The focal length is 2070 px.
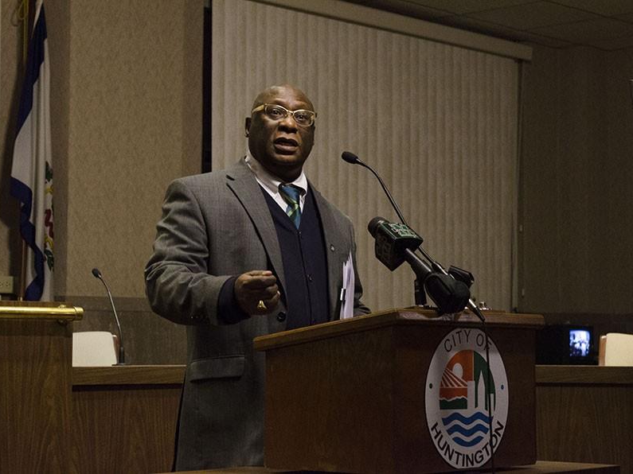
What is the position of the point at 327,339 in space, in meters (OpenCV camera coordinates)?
(0.02, 0.16, 3.33)

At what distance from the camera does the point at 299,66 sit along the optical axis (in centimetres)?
1299

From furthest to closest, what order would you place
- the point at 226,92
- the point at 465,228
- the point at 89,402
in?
1. the point at 465,228
2. the point at 226,92
3. the point at 89,402

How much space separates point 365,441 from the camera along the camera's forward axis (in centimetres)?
314

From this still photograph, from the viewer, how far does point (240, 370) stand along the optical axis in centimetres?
441

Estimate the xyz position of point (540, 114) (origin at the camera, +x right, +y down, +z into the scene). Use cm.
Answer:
(168, -92, 1552)

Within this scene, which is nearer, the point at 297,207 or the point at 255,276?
the point at 255,276

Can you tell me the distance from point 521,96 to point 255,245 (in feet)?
35.8

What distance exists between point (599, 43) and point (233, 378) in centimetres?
1139

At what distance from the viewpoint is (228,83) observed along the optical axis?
12.3 metres

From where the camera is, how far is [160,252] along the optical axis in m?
4.47

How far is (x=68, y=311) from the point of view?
15.9 ft

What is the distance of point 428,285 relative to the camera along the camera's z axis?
318 cm

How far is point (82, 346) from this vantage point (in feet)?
26.4

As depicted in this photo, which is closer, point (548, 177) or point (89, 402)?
point (89, 402)

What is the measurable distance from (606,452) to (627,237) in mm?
9795

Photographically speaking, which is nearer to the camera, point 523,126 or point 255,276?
point 255,276

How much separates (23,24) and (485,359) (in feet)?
26.2

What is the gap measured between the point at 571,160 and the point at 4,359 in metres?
11.3

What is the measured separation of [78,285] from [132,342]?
490 mm

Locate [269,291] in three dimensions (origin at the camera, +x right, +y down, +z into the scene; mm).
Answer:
(-83, 96, 3646)

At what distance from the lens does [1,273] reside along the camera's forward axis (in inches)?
423

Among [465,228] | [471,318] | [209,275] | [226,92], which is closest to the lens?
[471,318]
